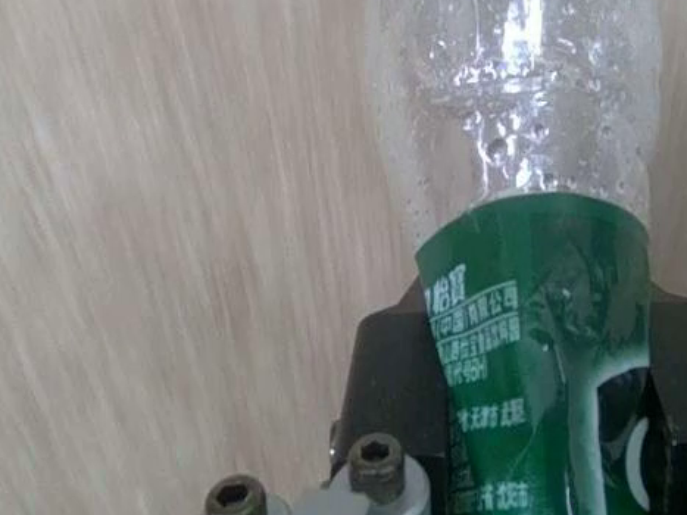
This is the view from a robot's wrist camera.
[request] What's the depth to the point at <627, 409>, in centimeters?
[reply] 9.5 cm
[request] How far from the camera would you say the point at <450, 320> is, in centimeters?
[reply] 10.5 cm
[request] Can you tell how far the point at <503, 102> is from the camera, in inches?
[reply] 4.2 in
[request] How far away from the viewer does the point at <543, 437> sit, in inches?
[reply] 3.7 in
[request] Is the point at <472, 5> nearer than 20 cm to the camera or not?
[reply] Yep
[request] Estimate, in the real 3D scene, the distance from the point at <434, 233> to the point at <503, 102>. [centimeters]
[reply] 1.8 cm
